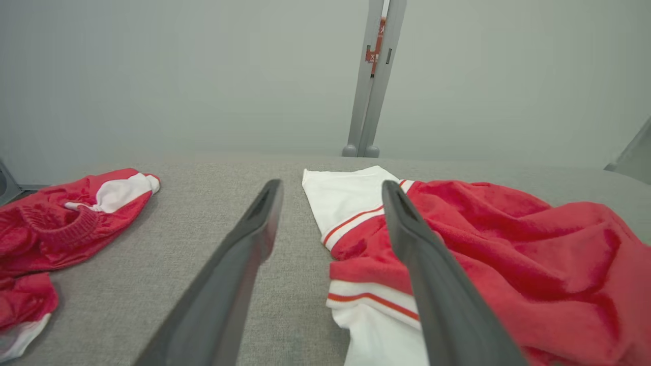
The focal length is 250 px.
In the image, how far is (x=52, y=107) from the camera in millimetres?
574

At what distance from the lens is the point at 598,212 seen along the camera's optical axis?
0.830ft

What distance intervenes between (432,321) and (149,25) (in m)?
0.694

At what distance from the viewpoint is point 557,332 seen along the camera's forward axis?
14.8 centimetres

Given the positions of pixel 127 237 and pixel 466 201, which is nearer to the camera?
pixel 127 237

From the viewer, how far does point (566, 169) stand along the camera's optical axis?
0.456 metres

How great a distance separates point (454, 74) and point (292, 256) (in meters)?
0.627

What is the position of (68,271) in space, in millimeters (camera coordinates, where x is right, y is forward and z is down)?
(-214, 197, 80)

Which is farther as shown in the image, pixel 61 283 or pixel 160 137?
pixel 160 137

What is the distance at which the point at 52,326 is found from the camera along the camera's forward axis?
0.162 metres

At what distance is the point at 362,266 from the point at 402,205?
0.077 metres

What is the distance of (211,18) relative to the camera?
51.1 cm

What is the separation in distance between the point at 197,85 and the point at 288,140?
256mm

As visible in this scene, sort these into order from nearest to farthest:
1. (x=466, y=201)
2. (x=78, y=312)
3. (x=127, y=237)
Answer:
(x=78, y=312)
(x=127, y=237)
(x=466, y=201)

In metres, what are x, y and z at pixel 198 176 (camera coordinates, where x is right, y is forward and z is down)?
(-0.162, 0.317, 0.001)

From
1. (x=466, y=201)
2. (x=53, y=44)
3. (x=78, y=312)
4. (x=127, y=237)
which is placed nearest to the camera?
(x=78, y=312)

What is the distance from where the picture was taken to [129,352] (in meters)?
0.156

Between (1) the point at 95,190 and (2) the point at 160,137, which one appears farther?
(2) the point at 160,137

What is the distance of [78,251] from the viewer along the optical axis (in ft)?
0.653

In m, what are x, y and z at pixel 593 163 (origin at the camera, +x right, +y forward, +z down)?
(0.960, 0.848, -0.042)

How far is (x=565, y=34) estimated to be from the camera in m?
0.587

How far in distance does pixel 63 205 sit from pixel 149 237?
0.076 m

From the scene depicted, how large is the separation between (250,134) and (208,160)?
1.076ft
